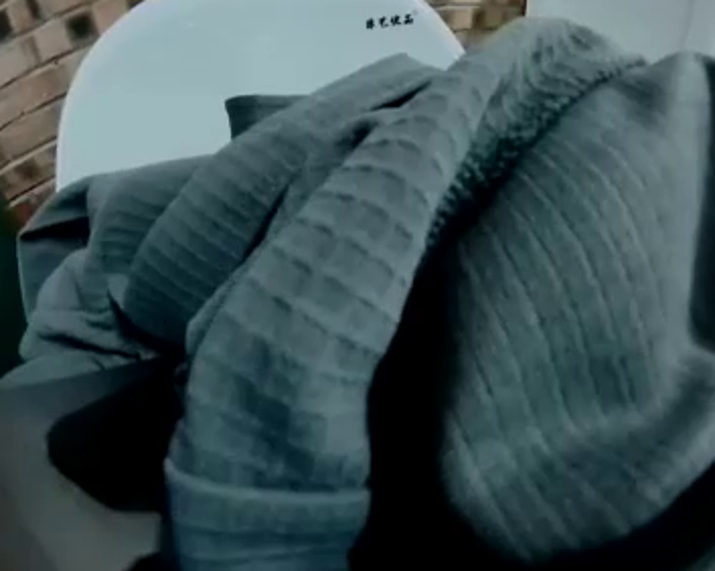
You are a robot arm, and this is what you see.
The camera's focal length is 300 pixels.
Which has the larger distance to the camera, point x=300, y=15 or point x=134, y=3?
point x=134, y=3
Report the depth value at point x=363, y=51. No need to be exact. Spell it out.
twelve inches
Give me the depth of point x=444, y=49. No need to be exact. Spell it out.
thirteen inches
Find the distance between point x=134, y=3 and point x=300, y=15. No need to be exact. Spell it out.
nineteen inches
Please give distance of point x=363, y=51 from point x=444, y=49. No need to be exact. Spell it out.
five inches
